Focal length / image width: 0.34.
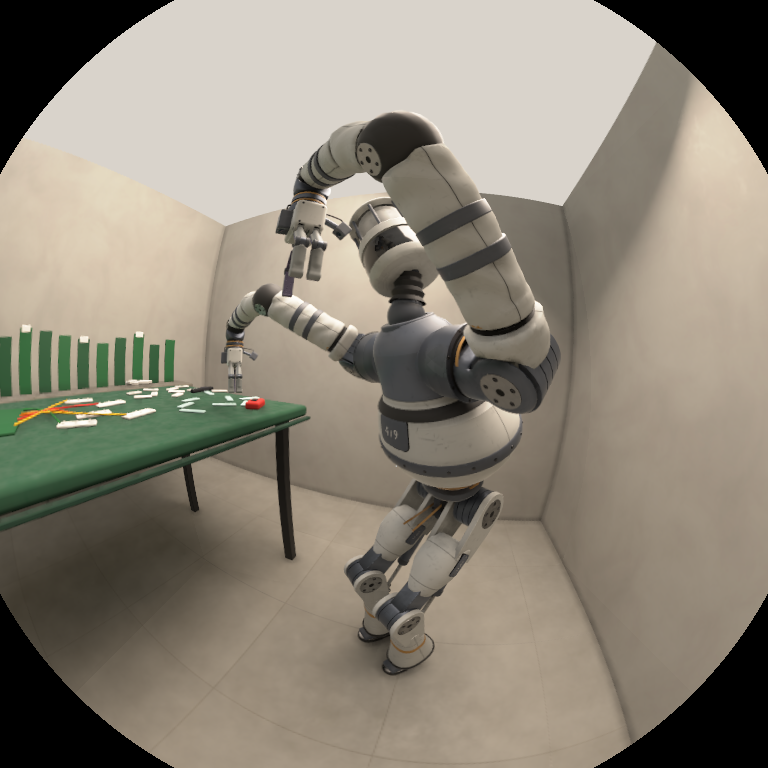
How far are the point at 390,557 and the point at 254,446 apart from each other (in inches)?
66.10

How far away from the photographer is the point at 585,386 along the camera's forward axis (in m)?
1.15

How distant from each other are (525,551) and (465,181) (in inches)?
64.77

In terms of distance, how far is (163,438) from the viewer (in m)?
0.43

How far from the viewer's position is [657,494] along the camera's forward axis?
0.48m

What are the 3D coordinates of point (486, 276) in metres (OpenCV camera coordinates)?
(0.094, -0.099, 0.217)

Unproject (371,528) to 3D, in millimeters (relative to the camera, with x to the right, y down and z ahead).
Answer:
(-74, 858, 1405)

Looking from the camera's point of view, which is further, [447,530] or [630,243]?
[630,243]

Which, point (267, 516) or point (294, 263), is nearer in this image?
point (294, 263)

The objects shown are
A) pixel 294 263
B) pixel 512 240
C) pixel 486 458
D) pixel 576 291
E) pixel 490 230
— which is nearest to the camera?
pixel 490 230

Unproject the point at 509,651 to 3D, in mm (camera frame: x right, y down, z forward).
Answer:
(456, 971, 519)

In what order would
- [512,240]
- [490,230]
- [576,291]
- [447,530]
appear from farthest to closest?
[512,240] > [576,291] > [447,530] > [490,230]

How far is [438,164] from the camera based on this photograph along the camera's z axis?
0.568 ft

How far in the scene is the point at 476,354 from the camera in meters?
0.28

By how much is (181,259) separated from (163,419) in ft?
5.85

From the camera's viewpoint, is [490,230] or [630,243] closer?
[490,230]

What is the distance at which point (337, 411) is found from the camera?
170.5 cm

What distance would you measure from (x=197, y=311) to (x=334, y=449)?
65.52 inches

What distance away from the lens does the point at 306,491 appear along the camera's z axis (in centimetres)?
177.3

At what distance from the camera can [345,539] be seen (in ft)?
4.18

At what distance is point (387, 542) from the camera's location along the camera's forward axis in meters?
0.59

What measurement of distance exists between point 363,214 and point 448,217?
1.319 feet

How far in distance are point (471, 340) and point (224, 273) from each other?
2.40 meters
